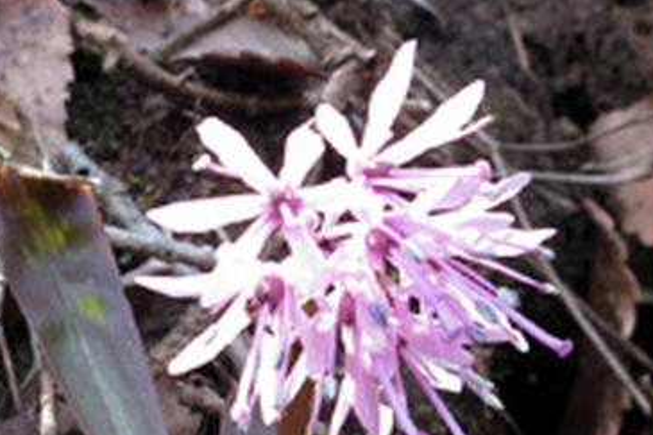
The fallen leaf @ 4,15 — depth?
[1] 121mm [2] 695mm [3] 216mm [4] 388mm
[4]

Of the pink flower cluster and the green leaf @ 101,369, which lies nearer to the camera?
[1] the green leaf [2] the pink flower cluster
[2]

